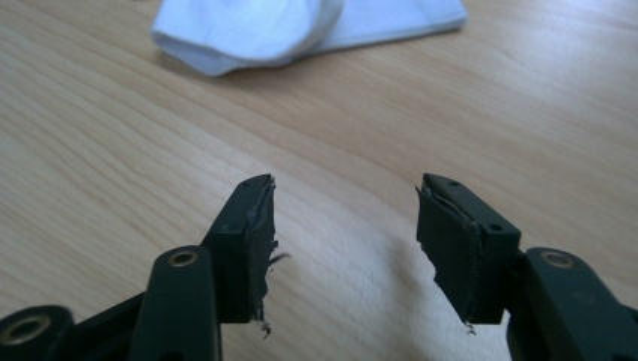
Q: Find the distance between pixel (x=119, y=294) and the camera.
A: 12.8 cm
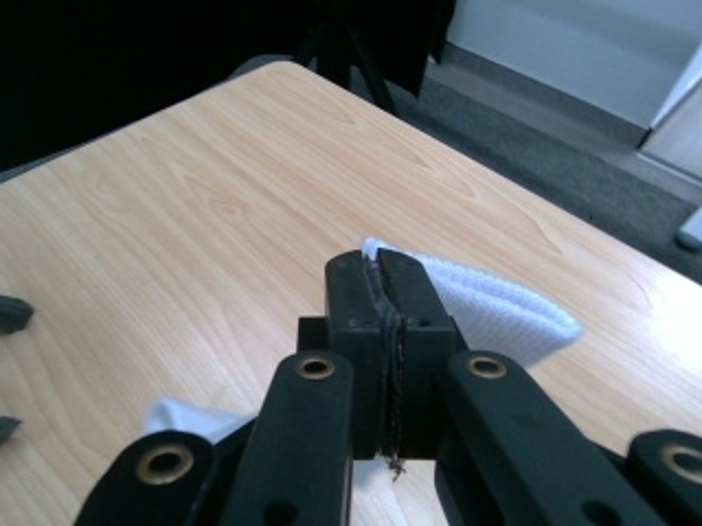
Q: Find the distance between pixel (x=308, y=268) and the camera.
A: 35.6 cm
